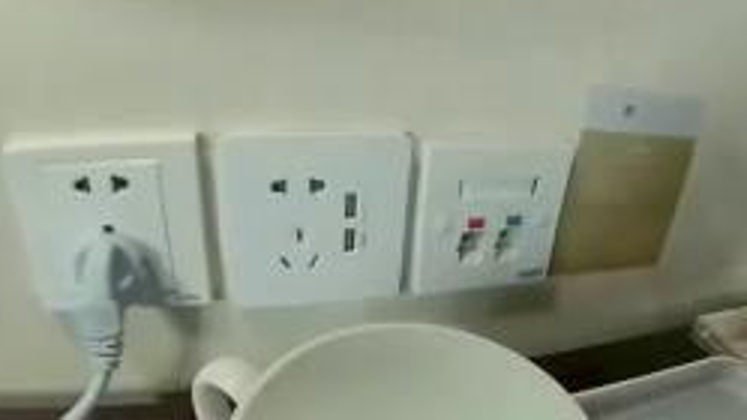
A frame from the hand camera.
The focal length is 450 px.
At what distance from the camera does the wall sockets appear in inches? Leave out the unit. 8.3
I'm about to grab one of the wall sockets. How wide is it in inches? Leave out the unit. 3.6
